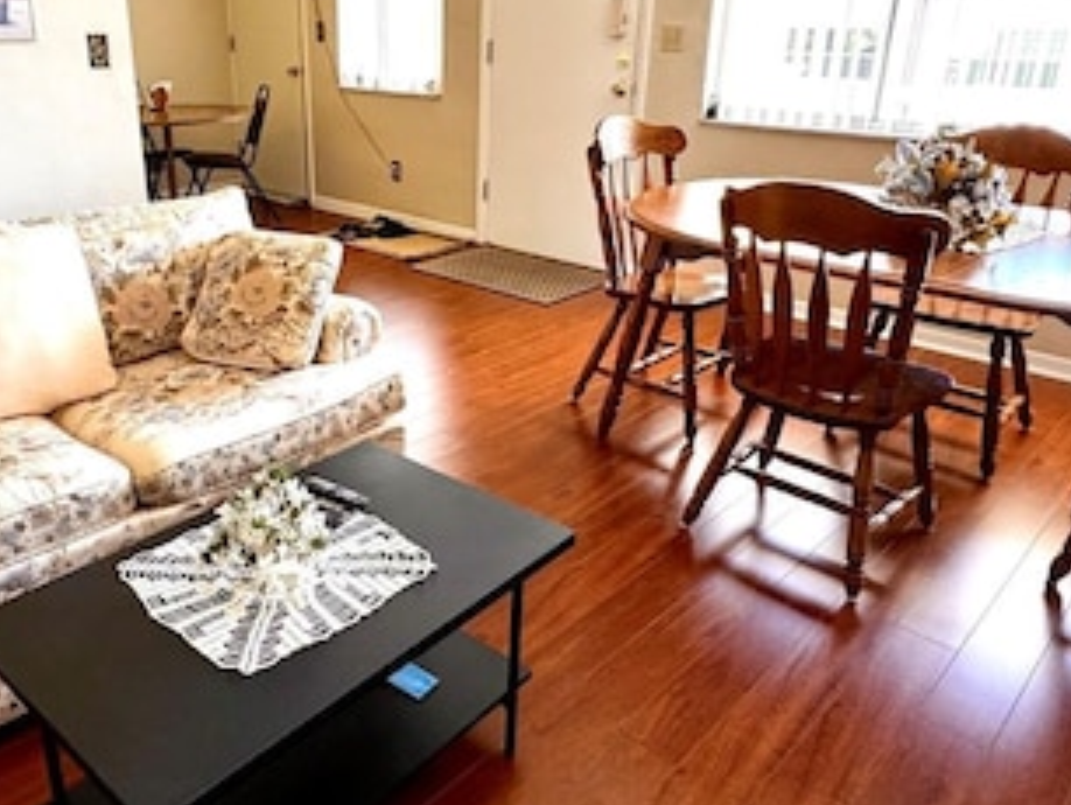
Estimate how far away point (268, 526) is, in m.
1.445
